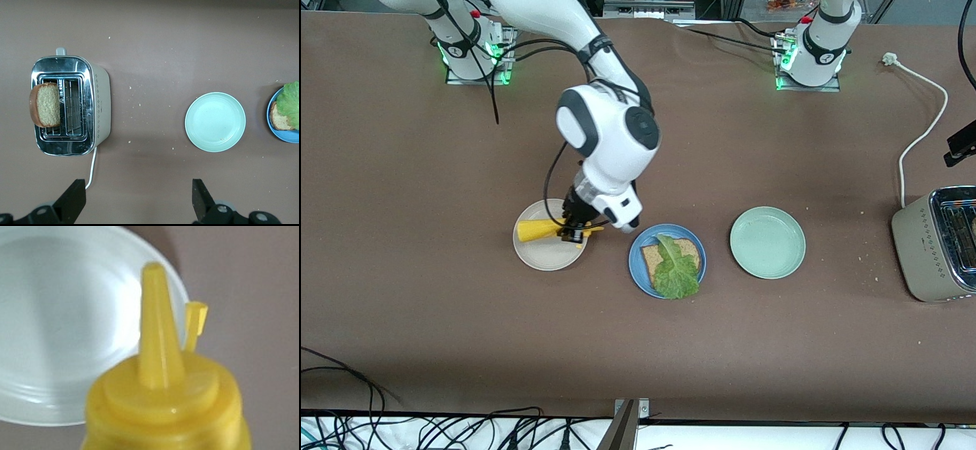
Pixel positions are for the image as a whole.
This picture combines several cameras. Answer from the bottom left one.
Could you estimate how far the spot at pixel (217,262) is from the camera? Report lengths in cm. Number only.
33.9
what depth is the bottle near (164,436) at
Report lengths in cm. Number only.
9.7
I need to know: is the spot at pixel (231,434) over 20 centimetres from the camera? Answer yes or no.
no
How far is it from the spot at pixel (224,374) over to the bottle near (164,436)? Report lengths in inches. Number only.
0.9
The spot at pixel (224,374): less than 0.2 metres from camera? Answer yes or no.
yes
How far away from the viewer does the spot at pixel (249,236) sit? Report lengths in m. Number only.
0.327
